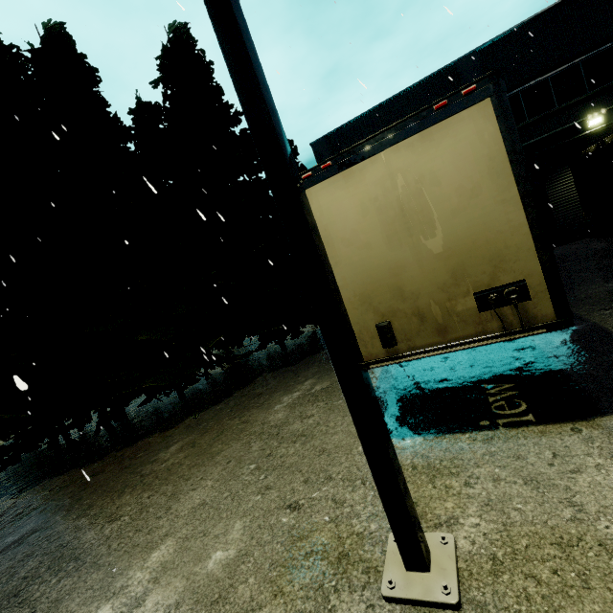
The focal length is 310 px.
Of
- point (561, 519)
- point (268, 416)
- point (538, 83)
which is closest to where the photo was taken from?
point (561, 519)

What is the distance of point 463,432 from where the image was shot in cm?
374

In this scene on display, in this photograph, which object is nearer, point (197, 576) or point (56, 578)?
point (197, 576)

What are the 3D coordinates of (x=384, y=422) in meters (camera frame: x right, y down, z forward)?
(0.58, 0.86, 2.28)

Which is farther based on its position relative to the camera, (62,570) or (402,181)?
(62,570)

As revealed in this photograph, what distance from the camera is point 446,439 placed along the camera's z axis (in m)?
3.73

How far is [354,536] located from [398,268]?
2.72 m

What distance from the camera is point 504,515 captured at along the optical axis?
2.53 metres

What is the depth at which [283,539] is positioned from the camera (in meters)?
3.09

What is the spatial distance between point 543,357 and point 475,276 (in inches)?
109

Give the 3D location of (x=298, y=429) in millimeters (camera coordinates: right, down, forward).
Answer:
(-143, 2158, 5375)

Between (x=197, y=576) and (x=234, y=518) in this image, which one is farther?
(x=234, y=518)

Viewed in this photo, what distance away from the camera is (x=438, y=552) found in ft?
7.73

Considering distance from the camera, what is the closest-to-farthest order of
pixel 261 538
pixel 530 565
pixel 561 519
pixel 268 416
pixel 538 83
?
pixel 530 565
pixel 561 519
pixel 261 538
pixel 268 416
pixel 538 83

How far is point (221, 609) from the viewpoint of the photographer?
2584 mm

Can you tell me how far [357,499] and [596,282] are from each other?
8348 mm

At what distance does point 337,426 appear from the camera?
4.98 metres

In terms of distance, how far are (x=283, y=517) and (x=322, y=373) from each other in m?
4.82

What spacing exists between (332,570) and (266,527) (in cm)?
102

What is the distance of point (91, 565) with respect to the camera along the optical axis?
373 cm

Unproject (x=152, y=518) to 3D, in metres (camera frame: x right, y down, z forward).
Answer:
(-2.14, 2.95, 4.26)

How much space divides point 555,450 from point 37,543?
7.09 metres

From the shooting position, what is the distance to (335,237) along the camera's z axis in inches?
146
